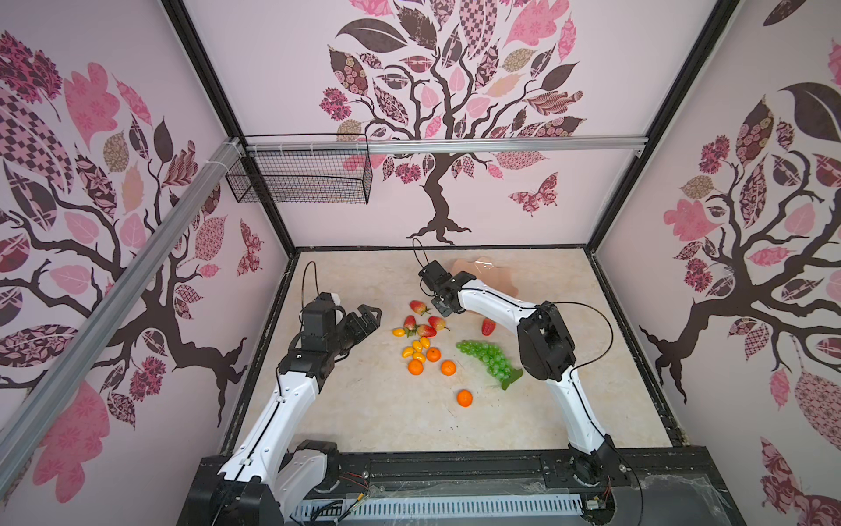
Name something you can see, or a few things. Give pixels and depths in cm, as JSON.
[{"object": "orange right of cluster", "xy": [448, 368], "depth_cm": 89.7}, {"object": "large orange left", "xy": [415, 367], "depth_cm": 90.4}, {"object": "pale red strawberry", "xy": [425, 330], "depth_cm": 97.9}, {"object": "right cluster red strawberry", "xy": [439, 324], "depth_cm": 98.9}, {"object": "lone orange front", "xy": [464, 397], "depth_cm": 84.3}]
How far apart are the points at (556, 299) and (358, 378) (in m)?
0.695
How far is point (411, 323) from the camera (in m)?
0.993
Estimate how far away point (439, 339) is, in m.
0.989
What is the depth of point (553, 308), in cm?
60.2
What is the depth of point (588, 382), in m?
0.902
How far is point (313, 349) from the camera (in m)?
0.622
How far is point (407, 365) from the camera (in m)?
0.925
